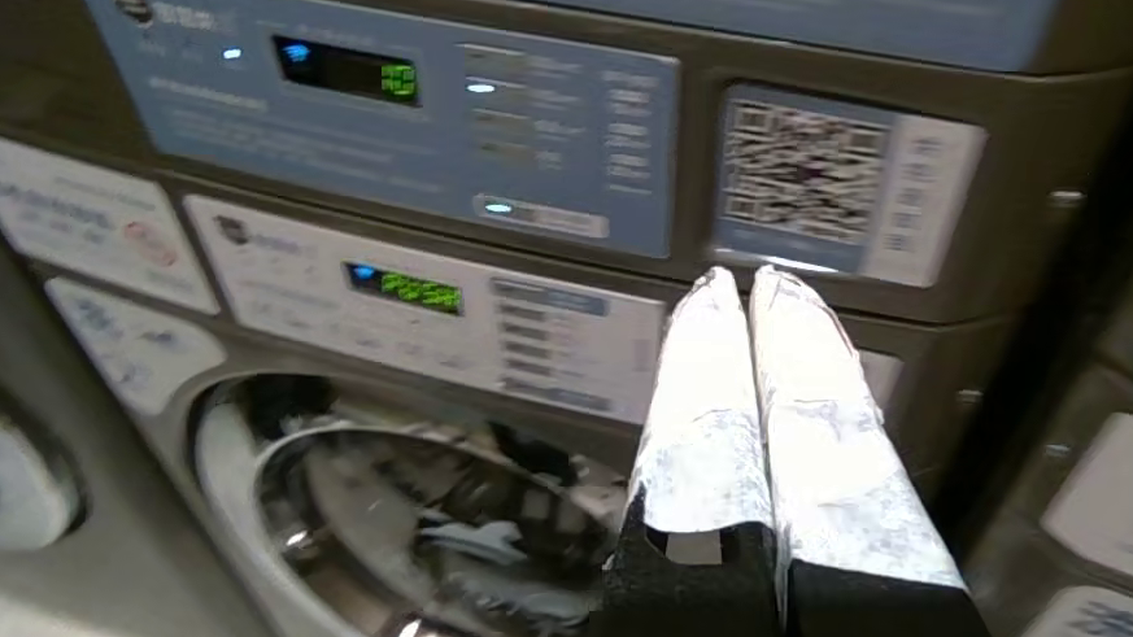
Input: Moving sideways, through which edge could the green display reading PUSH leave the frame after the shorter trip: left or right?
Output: Left
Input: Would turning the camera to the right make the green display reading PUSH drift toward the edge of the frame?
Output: Yes
